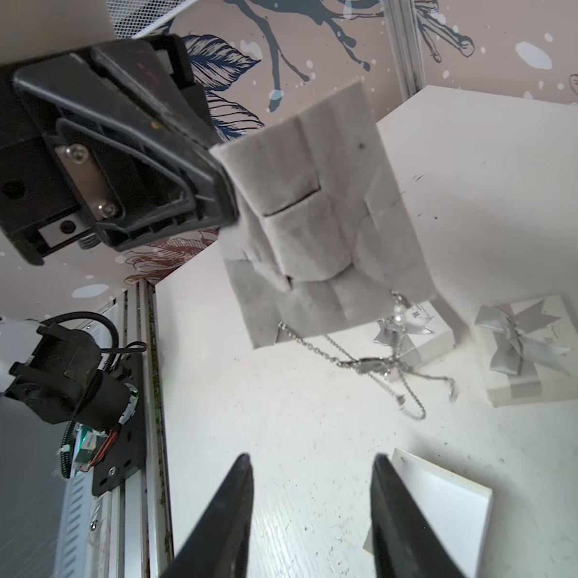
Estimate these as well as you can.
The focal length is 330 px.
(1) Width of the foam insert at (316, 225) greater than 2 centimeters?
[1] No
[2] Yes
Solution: 2
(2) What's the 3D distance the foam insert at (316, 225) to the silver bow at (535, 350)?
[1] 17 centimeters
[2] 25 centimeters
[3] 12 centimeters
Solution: 2
